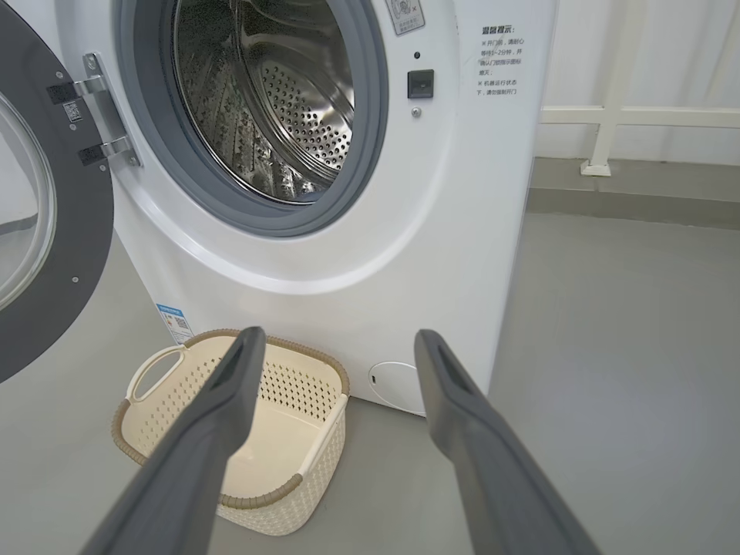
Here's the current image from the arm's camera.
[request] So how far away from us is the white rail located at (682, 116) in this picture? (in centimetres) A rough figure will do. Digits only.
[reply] 91
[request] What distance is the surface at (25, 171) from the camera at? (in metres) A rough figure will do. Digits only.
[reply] 0.37
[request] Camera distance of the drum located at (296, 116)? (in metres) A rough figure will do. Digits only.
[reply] 0.67
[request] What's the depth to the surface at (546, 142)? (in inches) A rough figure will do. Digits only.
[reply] 40
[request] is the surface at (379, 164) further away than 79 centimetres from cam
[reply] no
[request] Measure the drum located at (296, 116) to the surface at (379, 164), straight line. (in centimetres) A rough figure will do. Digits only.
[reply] 38
